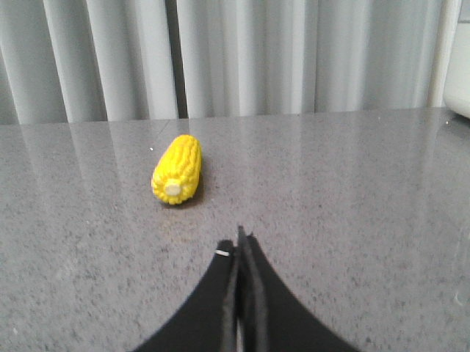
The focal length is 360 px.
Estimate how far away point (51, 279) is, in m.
0.290
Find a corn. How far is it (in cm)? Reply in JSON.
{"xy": [175, 179], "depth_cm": 38.0}
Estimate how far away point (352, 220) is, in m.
0.352
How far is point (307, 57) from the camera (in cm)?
72.2
